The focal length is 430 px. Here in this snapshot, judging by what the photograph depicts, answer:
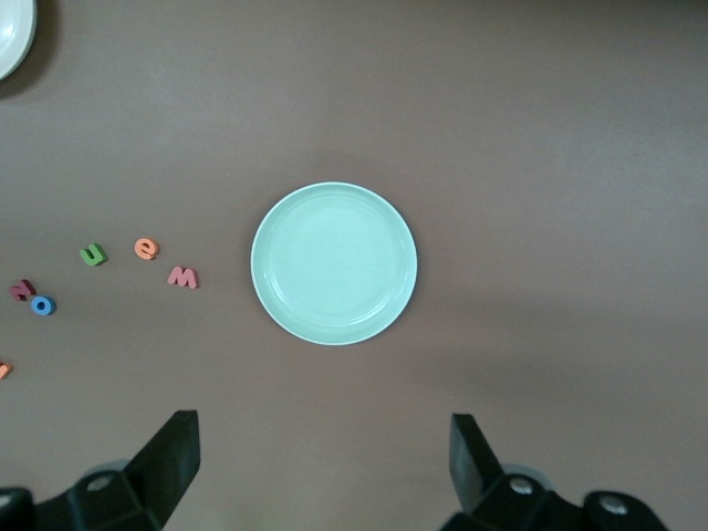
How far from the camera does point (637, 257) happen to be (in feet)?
1.743

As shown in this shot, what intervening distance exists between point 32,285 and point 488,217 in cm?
58.9

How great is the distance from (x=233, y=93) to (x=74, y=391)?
44.9 cm

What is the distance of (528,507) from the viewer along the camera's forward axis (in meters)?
0.097

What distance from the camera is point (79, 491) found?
0.102m

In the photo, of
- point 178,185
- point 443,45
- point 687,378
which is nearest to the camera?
point 443,45

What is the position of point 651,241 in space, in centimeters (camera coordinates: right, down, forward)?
(36.6, -3.2, 52.7)

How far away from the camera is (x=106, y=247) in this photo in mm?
539

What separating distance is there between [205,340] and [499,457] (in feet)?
1.404

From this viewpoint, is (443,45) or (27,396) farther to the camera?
(27,396)

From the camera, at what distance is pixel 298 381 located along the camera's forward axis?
1.863 feet

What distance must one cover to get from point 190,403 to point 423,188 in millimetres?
418

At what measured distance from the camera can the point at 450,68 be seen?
0.495m

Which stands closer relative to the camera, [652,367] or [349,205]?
[349,205]

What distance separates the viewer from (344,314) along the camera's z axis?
544mm

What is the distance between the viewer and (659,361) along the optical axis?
554mm

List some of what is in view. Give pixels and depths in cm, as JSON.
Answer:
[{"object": "green plate", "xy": [333, 263], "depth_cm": 53.3}]

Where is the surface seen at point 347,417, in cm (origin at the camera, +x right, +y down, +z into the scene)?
(-1.2, 20.3, 57.6)
